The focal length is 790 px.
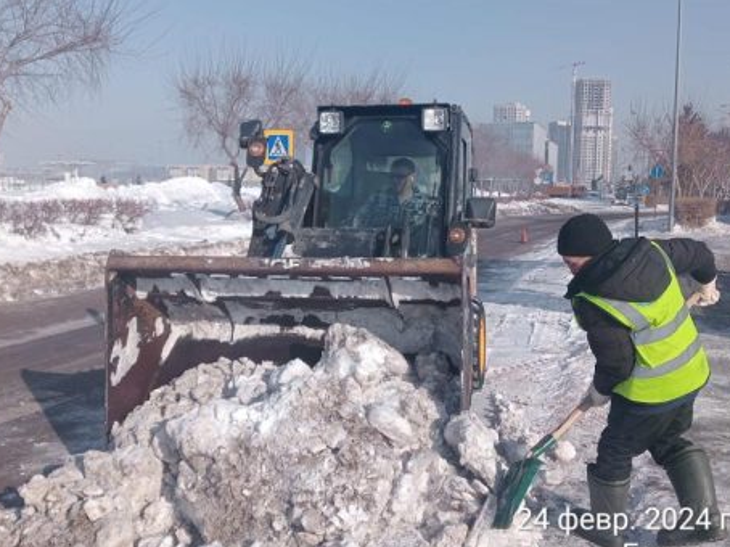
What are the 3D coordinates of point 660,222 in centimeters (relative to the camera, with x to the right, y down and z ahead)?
(1173, -201, 3108)

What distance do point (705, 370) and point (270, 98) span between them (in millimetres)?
27730

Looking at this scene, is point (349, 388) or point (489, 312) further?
point (489, 312)

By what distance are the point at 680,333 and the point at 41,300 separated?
33.9ft

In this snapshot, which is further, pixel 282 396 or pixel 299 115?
pixel 299 115

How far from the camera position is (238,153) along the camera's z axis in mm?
28307

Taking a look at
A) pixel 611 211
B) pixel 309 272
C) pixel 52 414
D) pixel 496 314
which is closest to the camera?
pixel 309 272

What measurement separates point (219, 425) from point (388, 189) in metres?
2.93

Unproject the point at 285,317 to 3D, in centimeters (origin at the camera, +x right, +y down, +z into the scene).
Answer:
(-54, 30, 541)

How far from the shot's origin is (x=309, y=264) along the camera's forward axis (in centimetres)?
473

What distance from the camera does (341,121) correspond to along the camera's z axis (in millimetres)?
6594

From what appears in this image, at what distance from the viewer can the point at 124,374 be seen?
16.6 feet

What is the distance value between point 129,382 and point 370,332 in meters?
1.57

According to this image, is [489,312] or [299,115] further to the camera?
[299,115]

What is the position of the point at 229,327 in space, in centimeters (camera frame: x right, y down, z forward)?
(-95, 38, 556)

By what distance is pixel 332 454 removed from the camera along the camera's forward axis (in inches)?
159

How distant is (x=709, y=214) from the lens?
28.5m

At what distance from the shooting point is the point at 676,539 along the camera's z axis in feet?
12.8

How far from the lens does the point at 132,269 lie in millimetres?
5001

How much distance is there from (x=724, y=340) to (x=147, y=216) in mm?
17707

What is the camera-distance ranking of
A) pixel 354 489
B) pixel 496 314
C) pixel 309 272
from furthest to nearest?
pixel 496 314, pixel 309 272, pixel 354 489

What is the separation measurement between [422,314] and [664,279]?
186 centimetres

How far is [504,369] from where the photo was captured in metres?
7.46
